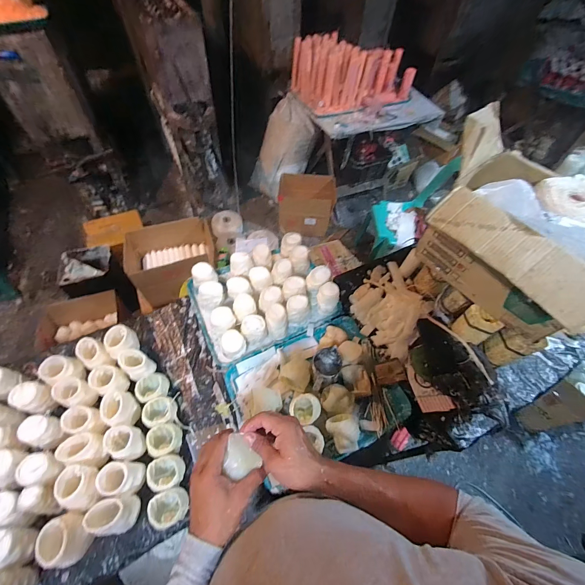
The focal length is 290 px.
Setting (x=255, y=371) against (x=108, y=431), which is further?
(x=255, y=371)

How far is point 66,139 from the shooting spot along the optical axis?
1.519 metres

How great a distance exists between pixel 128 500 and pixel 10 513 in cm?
21.3

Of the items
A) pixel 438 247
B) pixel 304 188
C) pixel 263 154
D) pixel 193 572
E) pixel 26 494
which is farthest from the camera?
pixel 263 154

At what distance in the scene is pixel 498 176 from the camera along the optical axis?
755 millimetres

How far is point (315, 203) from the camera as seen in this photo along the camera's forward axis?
6.200 feet

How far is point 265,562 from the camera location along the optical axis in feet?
1.055

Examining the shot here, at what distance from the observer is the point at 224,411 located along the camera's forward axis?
788 mm

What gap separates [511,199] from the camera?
2.061 feet

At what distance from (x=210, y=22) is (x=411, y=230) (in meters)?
2.022

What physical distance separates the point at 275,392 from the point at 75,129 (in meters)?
1.713

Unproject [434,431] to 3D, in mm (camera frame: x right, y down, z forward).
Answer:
(377, 369, 784)

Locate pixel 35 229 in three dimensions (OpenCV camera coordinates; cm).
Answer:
(-156.1, -38.2, 178.8)

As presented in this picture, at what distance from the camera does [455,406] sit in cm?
77.5

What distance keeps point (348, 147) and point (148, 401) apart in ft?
5.482

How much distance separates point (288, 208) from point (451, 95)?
143.2cm

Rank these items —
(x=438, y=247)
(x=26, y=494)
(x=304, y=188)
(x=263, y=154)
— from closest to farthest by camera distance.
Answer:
(x=26, y=494) < (x=438, y=247) < (x=304, y=188) < (x=263, y=154)

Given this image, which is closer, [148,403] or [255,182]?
[148,403]

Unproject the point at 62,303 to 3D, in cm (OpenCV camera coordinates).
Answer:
(-109.2, 5.4, 139.9)

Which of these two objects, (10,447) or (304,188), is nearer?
(10,447)

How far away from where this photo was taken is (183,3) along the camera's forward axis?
1419 millimetres

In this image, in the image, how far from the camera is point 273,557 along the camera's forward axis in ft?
1.054

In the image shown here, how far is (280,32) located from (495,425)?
2.091 metres
